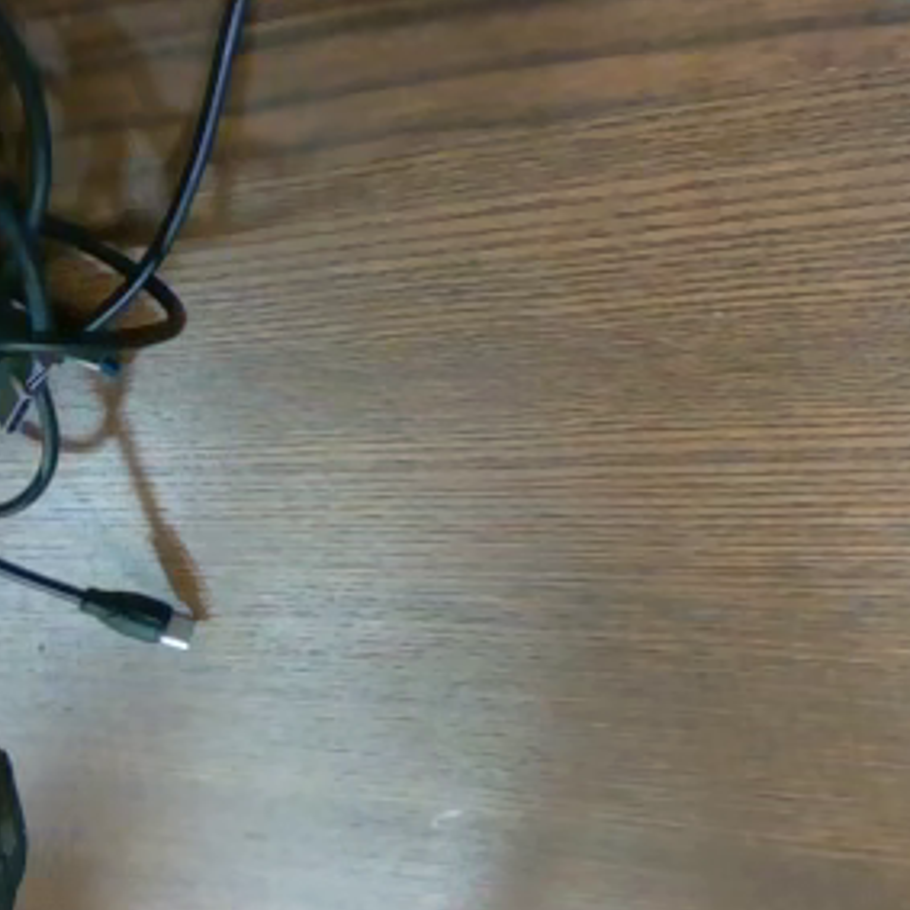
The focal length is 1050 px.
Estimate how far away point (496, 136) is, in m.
0.185
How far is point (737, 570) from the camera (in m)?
0.213
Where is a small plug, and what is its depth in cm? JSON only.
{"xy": [143, 618], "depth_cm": 27.2}
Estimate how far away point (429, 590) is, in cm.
24.1
